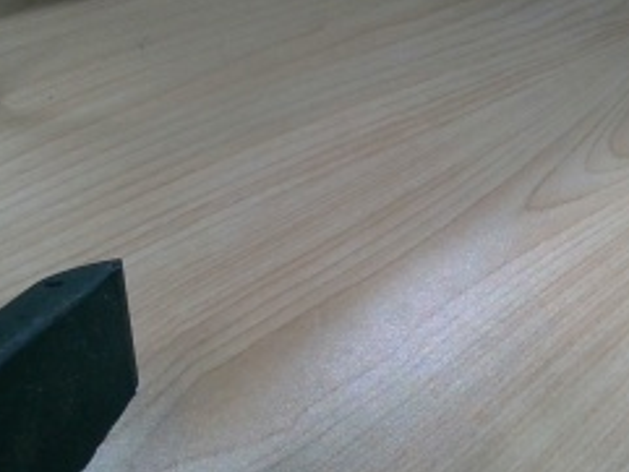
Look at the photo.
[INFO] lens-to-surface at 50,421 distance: 7.3 cm
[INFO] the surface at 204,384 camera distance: 14.5 cm
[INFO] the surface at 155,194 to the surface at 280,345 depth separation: 3.9 cm
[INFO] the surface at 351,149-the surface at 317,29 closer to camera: The surface at 351,149
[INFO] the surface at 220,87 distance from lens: 23.6 cm
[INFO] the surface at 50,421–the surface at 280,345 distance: 8.4 cm
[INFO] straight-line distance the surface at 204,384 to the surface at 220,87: 13.5 cm
